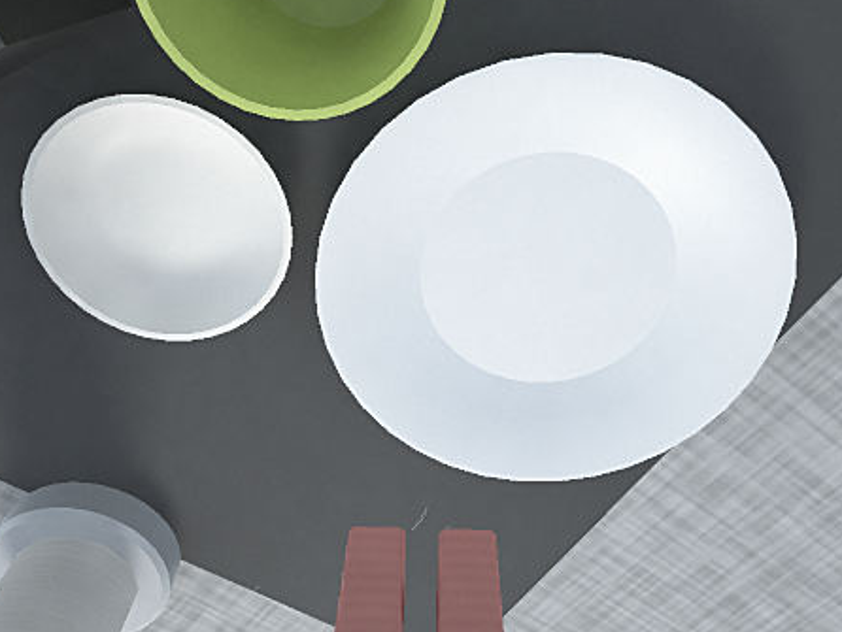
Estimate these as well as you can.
<question>In the gripper's frame of reference, is the surface at (119, 146) up or down from the jaws' axis, and how much?</question>
<answer>2 centimeters up</answer>
<question>Measure how far the surface at (557, 165) sits above or below the gripper's centerline in the wrist view.</question>
<answer>1 centimeter up</answer>
<question>how far is the hand from the bowl located at (157, 217) at the finger tips</question>
<answer>22 centimeters</answer>
<question>I'm aiming for the plate located at (555, 266): left or right from here?</question>
<answer>right</answer>
<question>How deep is the plate located at (555, 266) relative to the fingertips, in the gripper's pointing direction?</question>
<answer>19 centimeters</answer>
<question>gripper to the surface at (119, 146): go left or go right?</question>
<answer>left</answer>
<question>Is the surface at (557, 165) left or right of the robot hand?</question>
<answer>right</answer>
